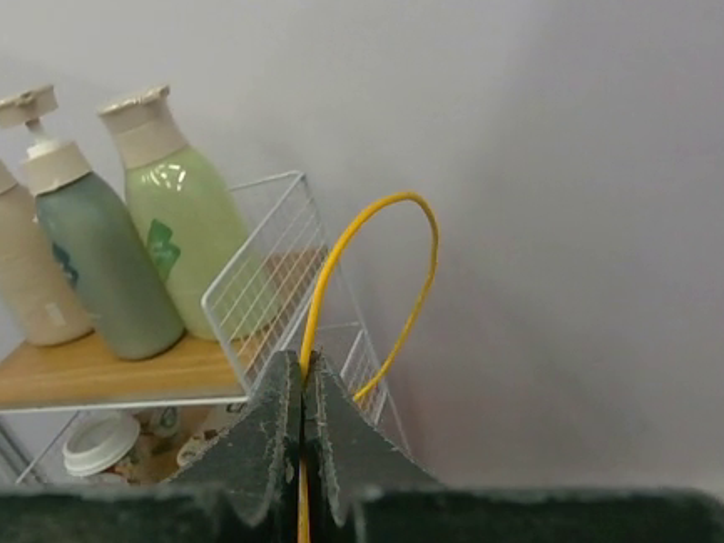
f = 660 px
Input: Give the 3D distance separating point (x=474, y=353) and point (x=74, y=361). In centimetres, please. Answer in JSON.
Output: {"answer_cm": 41.7}
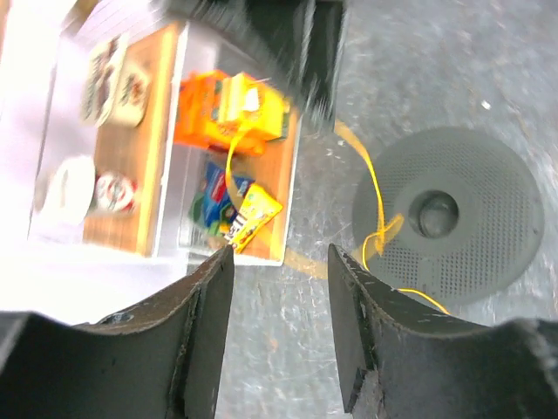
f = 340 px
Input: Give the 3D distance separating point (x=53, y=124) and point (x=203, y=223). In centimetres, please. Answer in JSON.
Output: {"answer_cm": 27.0}
